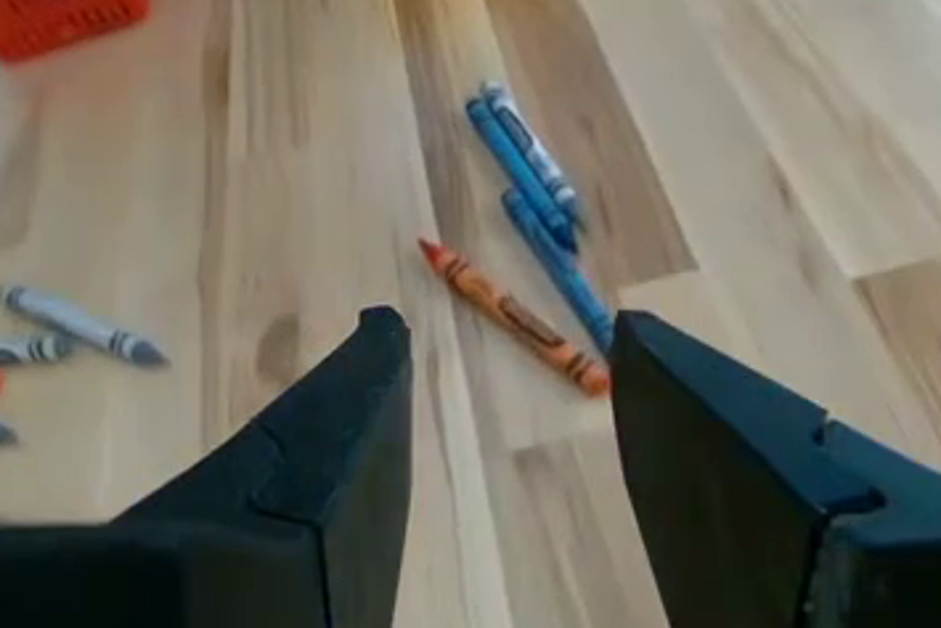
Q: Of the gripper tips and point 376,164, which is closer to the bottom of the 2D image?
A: the gripper tips
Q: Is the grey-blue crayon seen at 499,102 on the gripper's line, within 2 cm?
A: no
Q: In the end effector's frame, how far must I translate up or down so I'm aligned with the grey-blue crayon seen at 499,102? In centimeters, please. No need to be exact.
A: 4 cm down
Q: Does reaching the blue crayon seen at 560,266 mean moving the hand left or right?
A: right
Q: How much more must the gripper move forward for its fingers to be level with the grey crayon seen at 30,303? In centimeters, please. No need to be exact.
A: 22 cm
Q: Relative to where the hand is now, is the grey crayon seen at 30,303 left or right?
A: left
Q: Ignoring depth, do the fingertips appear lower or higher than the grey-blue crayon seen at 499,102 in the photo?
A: lower
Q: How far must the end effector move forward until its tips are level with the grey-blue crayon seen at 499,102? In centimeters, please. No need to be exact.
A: 26 cm
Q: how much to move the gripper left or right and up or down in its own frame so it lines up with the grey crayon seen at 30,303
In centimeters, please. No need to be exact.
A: 18 cm left and 11 cm down
